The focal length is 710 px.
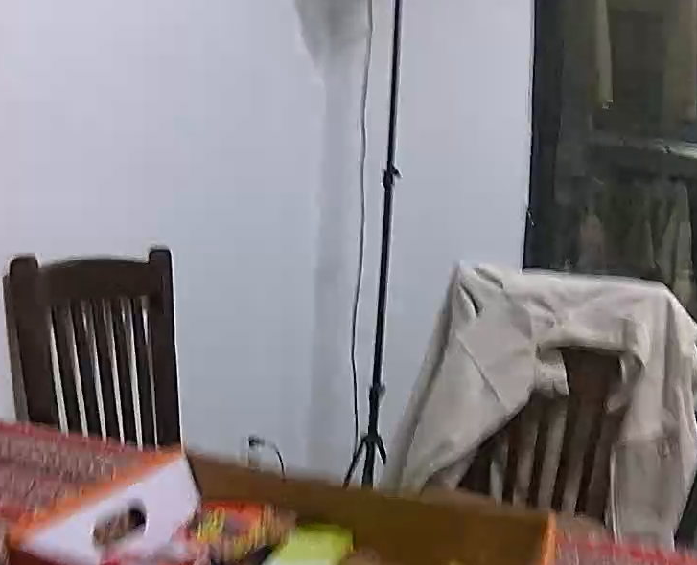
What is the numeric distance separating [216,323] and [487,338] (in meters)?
0.633

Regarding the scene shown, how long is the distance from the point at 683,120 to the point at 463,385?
121.2 cm

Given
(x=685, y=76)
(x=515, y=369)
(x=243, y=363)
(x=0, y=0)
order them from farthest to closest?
(x=685, y=76) > (x=243, y=363) > (x=515, y=369) > (x=0, y=0)

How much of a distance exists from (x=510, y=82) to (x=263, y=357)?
1029 mm

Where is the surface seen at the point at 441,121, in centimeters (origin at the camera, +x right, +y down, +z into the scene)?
(25.9, -46.3, 197.2)

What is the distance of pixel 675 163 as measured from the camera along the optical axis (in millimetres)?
1937

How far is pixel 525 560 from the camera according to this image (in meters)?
0.501

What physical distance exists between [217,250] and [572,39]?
1.234 metres

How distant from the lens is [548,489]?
4.194 ft

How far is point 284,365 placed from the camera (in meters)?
1.953

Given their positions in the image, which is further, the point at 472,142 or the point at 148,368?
the point at 472,142

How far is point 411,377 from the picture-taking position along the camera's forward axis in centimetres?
198.6

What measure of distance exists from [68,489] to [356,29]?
1.701m

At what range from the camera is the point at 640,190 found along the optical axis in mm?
1977

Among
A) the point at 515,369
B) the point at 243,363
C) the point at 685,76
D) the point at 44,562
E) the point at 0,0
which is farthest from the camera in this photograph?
the point at 685,76

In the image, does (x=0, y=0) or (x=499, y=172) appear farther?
(x=499, y=172)

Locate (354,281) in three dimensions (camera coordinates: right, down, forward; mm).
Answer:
(17, -5, 2077)

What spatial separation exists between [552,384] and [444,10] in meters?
1.204

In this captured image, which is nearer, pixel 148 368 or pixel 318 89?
pixel 148 368

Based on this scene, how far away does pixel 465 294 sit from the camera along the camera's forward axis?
4.379 feet

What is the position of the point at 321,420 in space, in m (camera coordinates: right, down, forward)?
(-0.081, 0.418, 2.126)

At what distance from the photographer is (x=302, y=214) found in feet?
6.574

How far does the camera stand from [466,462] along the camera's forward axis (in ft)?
4.273
